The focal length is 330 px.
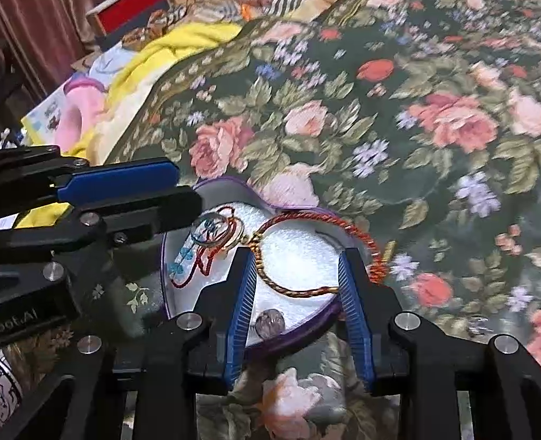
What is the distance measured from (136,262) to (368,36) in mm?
276

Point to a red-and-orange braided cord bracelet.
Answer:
(360, 233)

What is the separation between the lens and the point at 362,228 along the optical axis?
18.8cm

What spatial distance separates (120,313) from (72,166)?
9.4 cm

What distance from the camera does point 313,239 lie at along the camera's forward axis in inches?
6.58

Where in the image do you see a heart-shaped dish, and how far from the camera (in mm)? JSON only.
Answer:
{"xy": [175, 246], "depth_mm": 178}

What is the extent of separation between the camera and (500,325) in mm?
145

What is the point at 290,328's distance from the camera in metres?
0.141

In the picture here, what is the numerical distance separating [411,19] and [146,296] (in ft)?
1.617

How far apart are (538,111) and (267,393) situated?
0.875ft

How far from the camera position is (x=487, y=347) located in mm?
66

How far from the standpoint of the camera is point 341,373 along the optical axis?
15.3cm

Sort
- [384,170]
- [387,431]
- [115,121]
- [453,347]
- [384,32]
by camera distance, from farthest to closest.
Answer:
[384,32] > [115,121] > [384,170] > [387,431] > [453,347]

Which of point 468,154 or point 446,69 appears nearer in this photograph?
point 468,154

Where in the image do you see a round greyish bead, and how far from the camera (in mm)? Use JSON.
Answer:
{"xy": [269, 325], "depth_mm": 145}

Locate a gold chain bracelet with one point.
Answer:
(303, 291)

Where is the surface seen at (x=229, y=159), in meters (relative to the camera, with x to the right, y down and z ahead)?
(-0.029, -0.041, 0.227)

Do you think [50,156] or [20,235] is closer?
[20,235]

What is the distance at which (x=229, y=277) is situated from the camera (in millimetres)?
104

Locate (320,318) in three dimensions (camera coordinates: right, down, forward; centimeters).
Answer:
(2.2, 4.4, 14.5)

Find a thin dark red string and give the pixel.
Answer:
[200, 265]

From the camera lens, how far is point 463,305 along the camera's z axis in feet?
0.515
